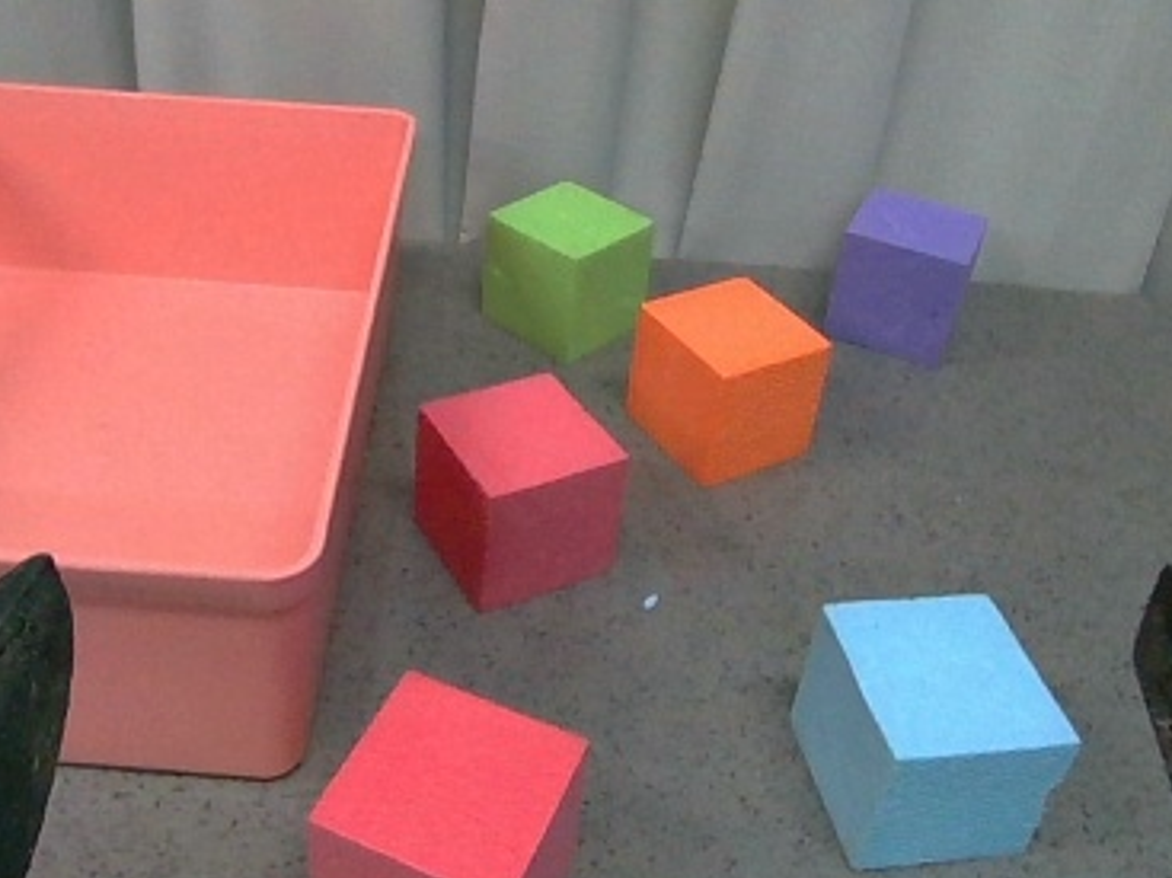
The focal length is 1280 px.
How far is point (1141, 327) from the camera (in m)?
0.715
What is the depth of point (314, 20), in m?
0.681
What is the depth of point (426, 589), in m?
0.502
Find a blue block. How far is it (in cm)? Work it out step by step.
Pixel: (937, 739)
Edge pixels: (922, 598), (948, 859)
Span in the image = √((948 - 922)² + (859 - 598)²) = 262 px
Real span ≈ 8.2 cm
Distance from the camera = focal length · real span / span in the image = 1280 · 8.2 / 262 = 40.1 cm
